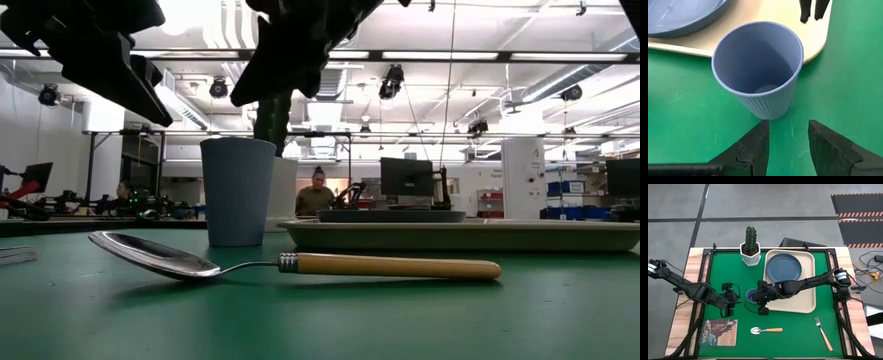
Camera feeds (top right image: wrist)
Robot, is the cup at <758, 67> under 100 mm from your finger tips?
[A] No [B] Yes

A

